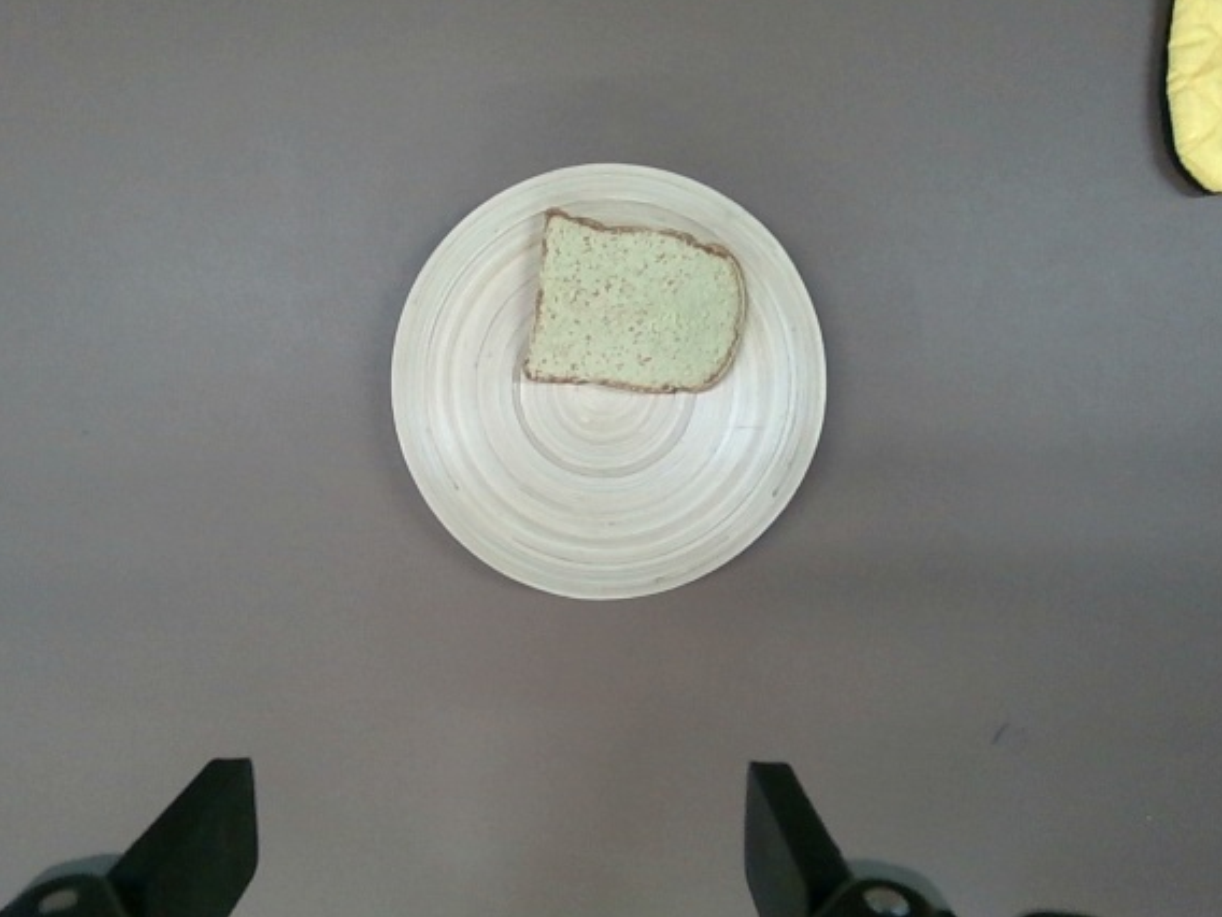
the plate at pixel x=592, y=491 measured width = 0.30 m
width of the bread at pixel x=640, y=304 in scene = 0.14 m
